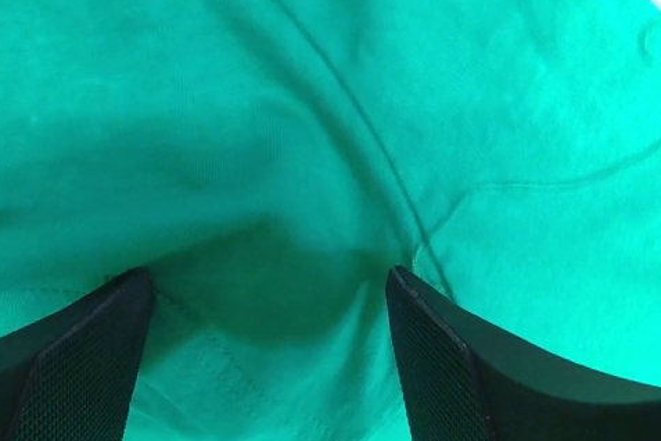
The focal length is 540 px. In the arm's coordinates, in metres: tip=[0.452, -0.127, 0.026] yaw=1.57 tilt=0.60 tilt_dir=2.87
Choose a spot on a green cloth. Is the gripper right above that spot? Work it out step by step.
Green cloth: pixel (270, 86)
Going straight down, the gripper lands at: (264, 278)
Gap right in the image ~ 0.003 m
Gap up in the image ~ 0.051 m
Image right, in the arm's axes = (cos(yaw), sin(yaw)) = (cos(1.57), sin(1.57)) = (0.001, 1.000)
Image up, in the arm's axes = (-sin(yaw), cos(yaw)) = (-1.000, 0.001)
Move = gap right * image right + gap up * image up = 0.003 * (0.001, 1.000) + 0.051 * (-1.000, 0.001) = (-0.051, 0.003) m
Goal = tip + move = (0.452, -0.127) + (-0.051, 0.003) = (0.401, -0.124) m
Distance to move = sqrt((-0.051)**2 + 0.003**2) = 0.051 m
Lined up (within 0.02 m)? 0.051 >= 0.02, so no
